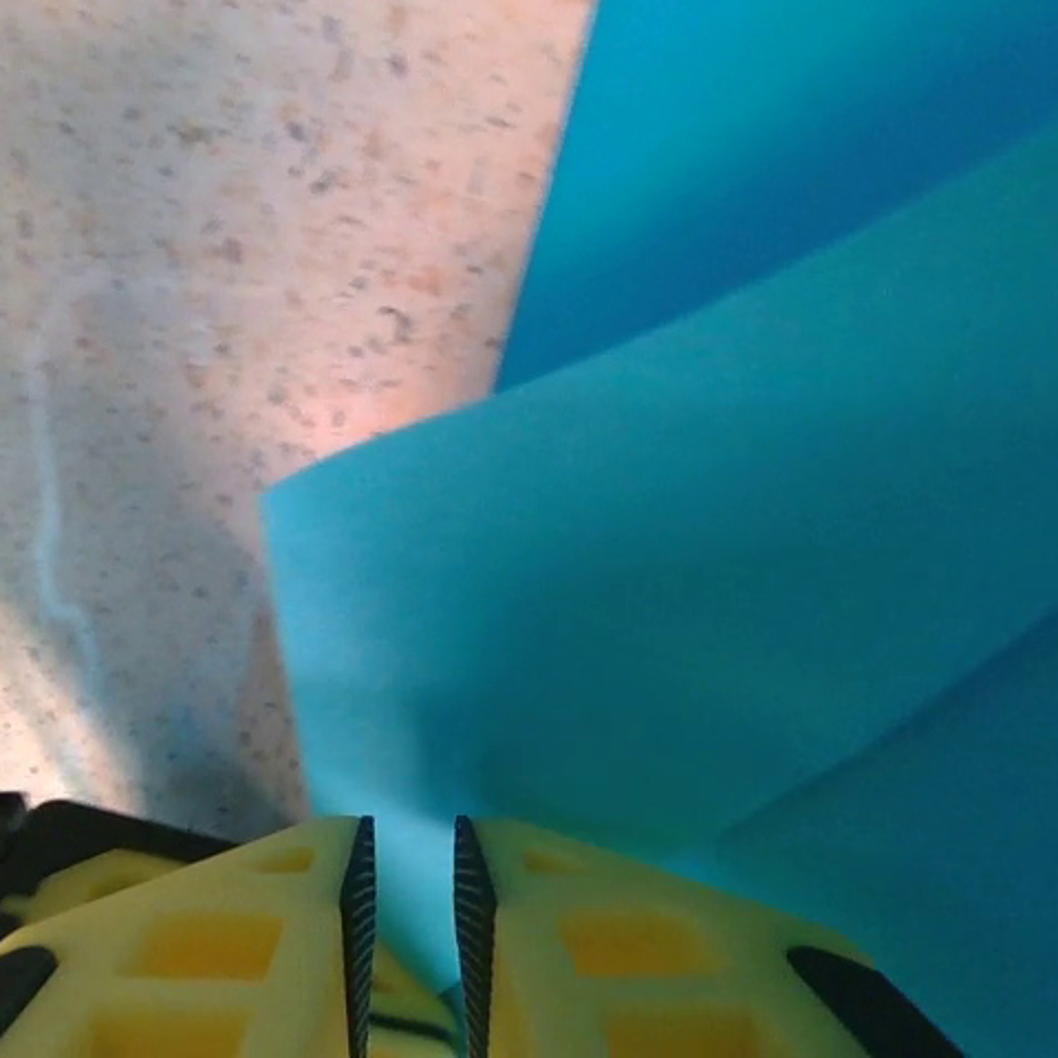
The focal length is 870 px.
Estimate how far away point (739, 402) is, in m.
0.08
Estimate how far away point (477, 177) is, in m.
0.09
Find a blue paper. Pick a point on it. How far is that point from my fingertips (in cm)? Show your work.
Where the fingertips would meet: at (415, 858), depth ≈ 9.3 cm
Blue paper: at (607, 605), depth ≈ 9.0 cm
Forward = object depth - fingertip depth = 9.0 - 9.3 = -0.3 cm
Right of the fingertips ≈ 2.0 cm
Down from the fingertips ≈ -2.8 cm
Straight-line distance = sqrt(forward^2 + right^2 + down^2) = sqrt((-0.3)^2 + 2.0^2 + (-2.8)^2) = 3.5 cm
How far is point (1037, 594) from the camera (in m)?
0.06
